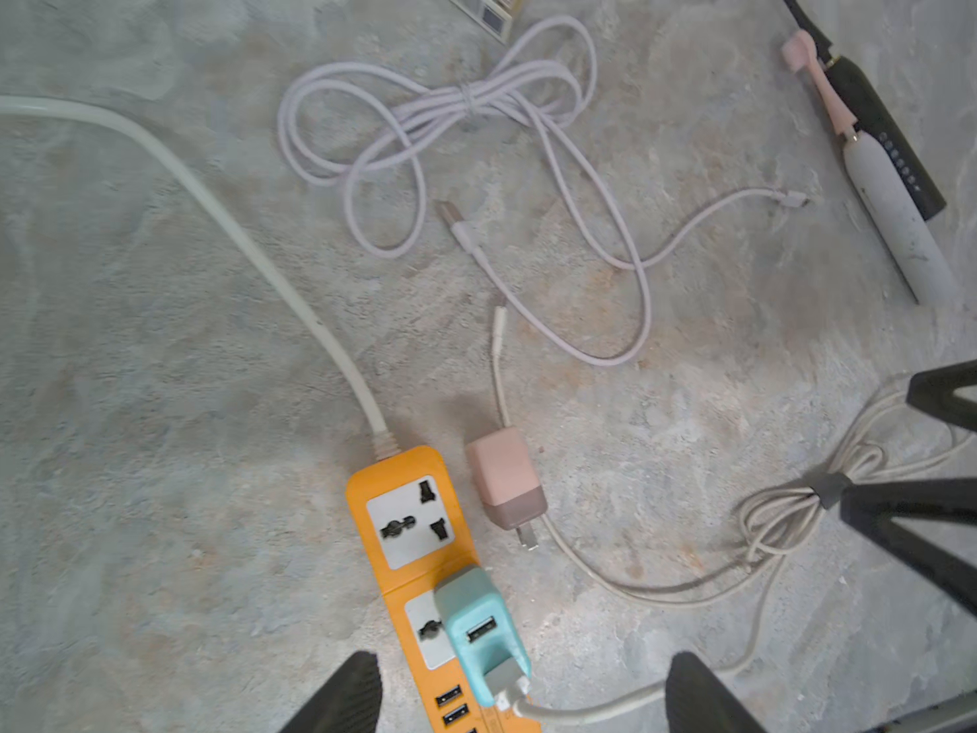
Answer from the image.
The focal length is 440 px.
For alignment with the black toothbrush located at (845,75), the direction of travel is right.
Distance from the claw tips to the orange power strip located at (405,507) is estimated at 5.1 inches.
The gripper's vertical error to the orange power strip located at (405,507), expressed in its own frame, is 1.7 inches down.
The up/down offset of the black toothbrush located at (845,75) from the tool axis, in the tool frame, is 5.9 inches up.
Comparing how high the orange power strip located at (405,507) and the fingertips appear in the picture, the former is higher.
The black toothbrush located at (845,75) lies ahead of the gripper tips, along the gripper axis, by 13.2 inches.
